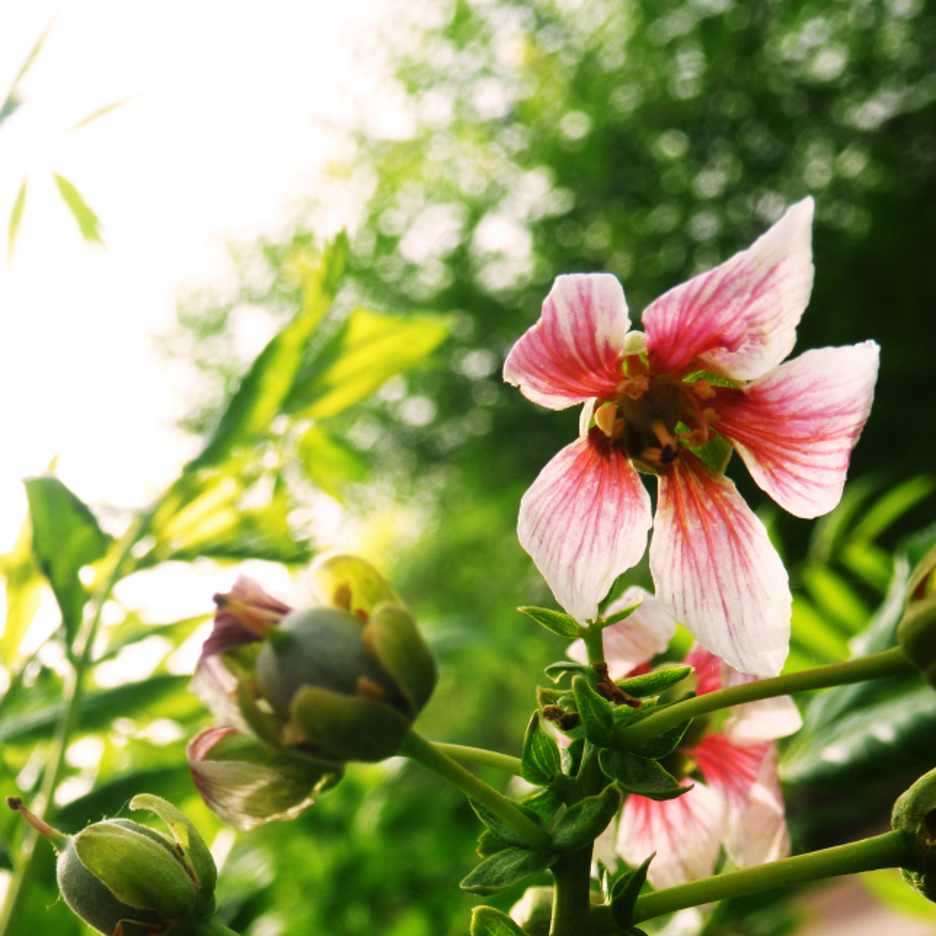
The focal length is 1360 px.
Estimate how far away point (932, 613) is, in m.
0.09
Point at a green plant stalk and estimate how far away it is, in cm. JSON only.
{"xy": [767, 690], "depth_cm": 9.3}
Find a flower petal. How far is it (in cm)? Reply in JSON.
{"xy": [719, 568], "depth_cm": 10.8}
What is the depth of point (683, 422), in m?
0.12
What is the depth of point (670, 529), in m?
0.11
